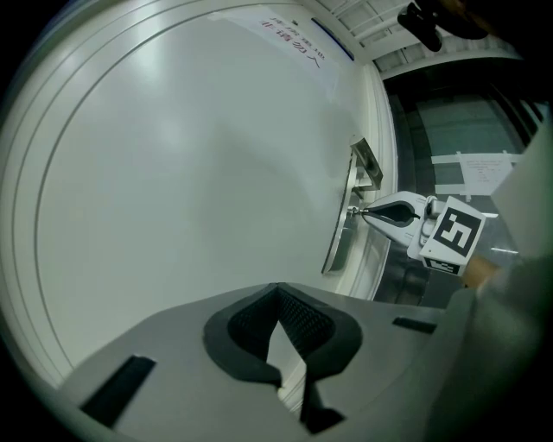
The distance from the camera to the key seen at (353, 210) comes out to 25cm.
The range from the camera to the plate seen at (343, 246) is 25cm.
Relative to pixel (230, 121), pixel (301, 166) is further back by 6cm.
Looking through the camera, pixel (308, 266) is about 21cm away.
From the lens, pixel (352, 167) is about 25cm away.
